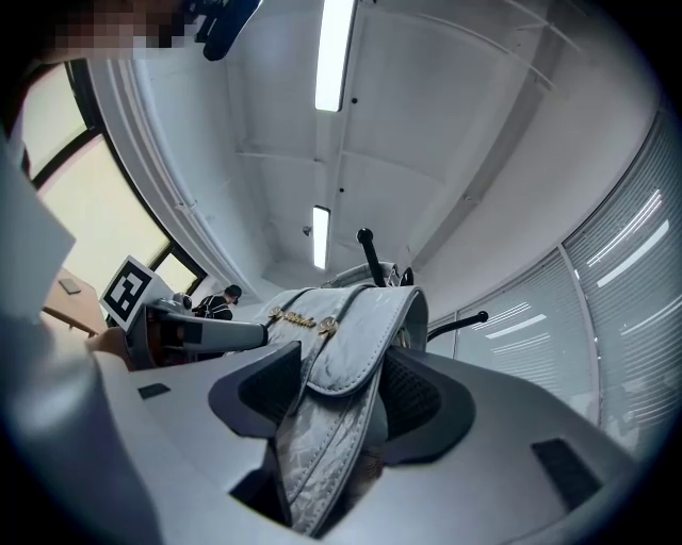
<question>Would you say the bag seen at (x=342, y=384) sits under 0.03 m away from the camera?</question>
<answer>No.</answer>
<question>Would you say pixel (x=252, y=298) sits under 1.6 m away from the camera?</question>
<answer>No.</answer>
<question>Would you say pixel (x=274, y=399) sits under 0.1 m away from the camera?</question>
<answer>Yes.</answer>
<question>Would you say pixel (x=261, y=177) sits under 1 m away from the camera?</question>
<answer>No.</answer>
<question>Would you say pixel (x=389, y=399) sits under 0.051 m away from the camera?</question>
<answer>No.</answer>
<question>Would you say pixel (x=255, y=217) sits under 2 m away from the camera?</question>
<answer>No.</answer>
